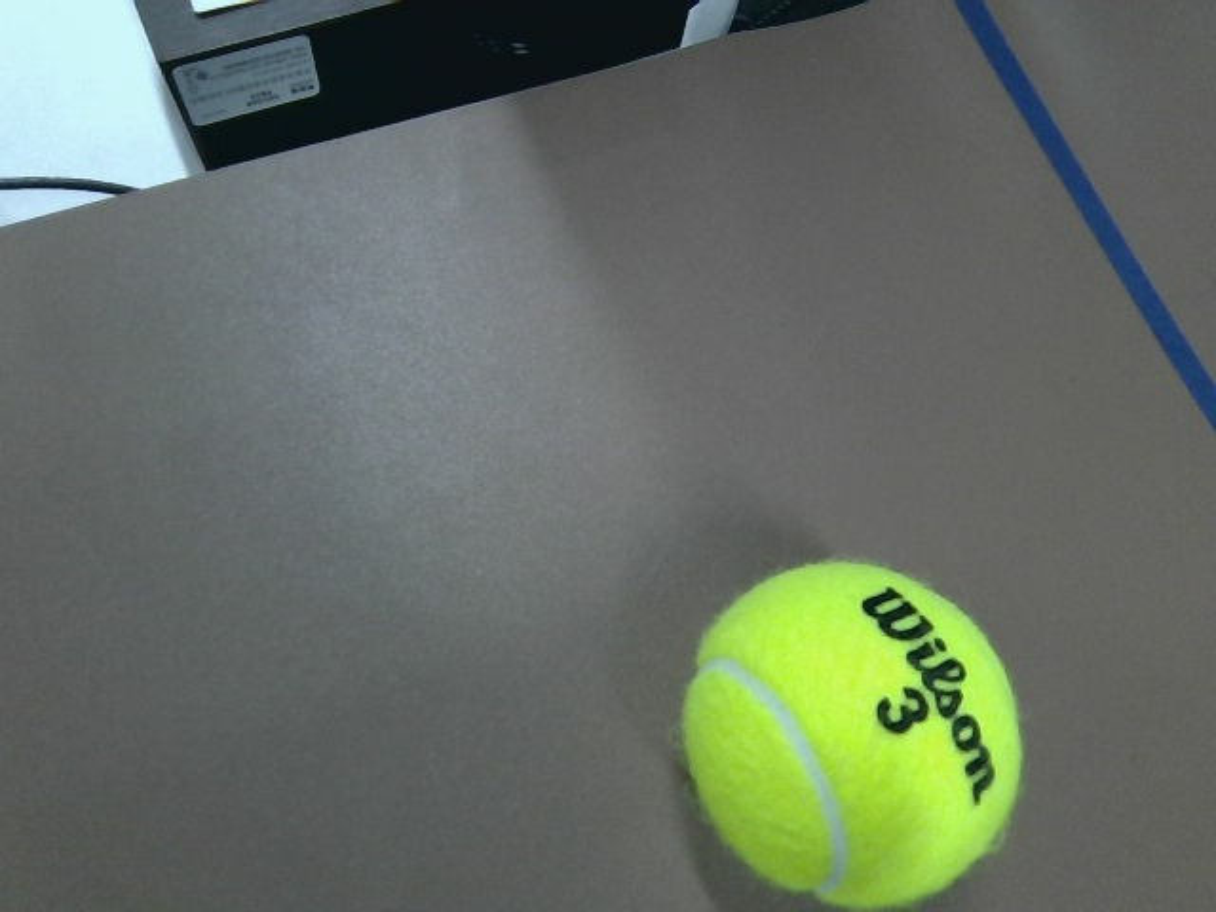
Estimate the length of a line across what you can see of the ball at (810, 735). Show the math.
Actual size ≈ 6.8 cm
Edge pixels: (683, 735), (1019, 735)
Size in the image = 1019 − 683 = 336 px
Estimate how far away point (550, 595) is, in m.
0.220
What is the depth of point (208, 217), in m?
0.247
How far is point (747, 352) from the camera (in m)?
0.256
